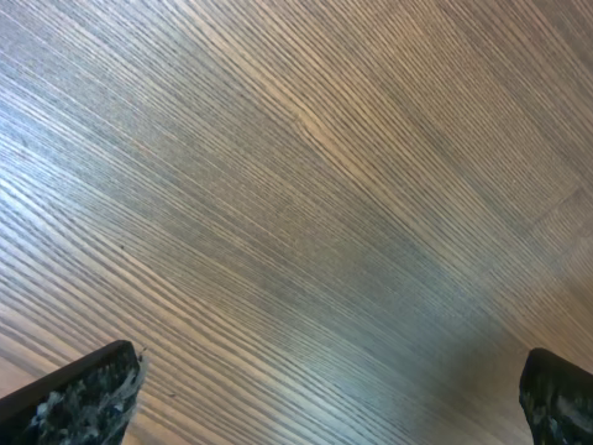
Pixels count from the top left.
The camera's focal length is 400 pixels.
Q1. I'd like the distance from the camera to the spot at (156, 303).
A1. 0.265 m

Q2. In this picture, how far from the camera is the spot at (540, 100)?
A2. 0.223 m

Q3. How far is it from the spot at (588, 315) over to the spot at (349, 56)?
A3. 0.263 m

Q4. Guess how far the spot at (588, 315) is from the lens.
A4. 0.284 m

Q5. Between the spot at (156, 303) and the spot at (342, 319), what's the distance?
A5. 0.122 m

